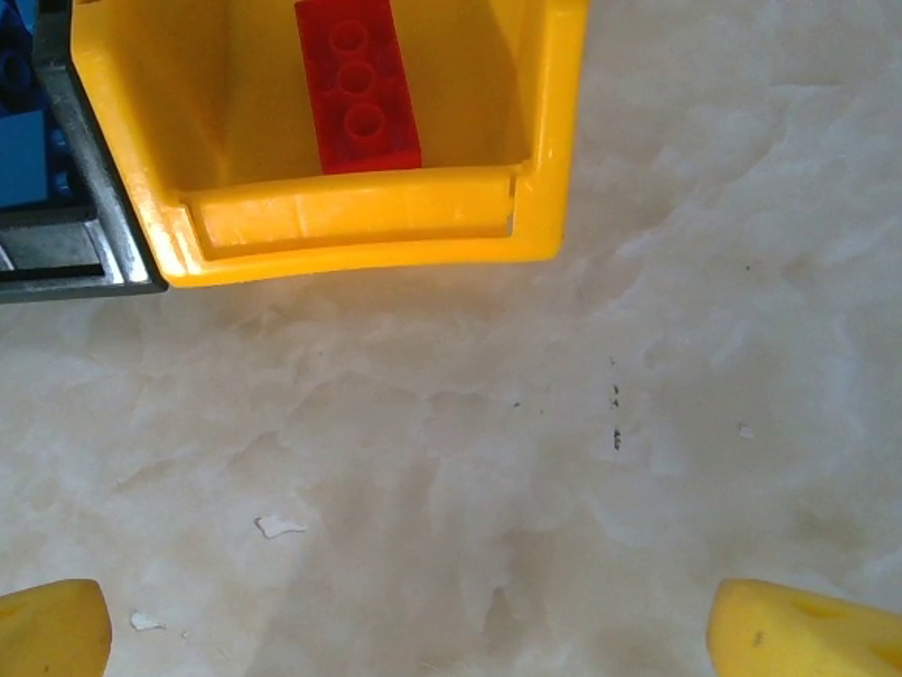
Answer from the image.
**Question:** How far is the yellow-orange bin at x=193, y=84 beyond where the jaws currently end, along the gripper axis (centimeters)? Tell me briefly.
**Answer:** 14.6 cm ahead.

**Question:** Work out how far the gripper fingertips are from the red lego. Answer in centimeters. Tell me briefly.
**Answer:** Looks like 17.0 cm.

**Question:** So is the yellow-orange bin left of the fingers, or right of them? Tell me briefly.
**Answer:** Confirmed: left.

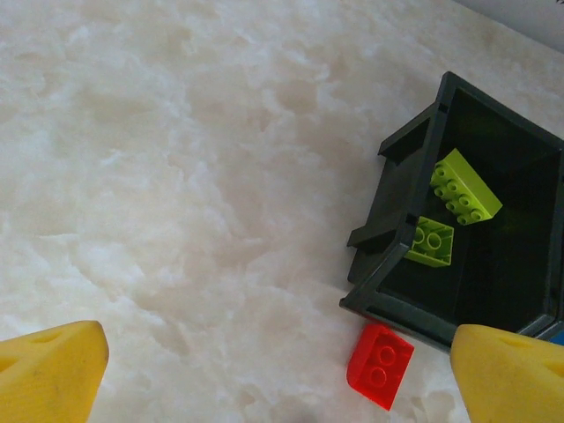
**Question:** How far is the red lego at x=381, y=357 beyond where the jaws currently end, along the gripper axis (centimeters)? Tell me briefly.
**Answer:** 10.7 cm ahead.

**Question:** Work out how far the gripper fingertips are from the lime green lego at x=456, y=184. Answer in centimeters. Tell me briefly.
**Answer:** Looks like 25.3 cm.

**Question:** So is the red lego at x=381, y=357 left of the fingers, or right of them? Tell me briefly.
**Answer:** Confirmed: right.

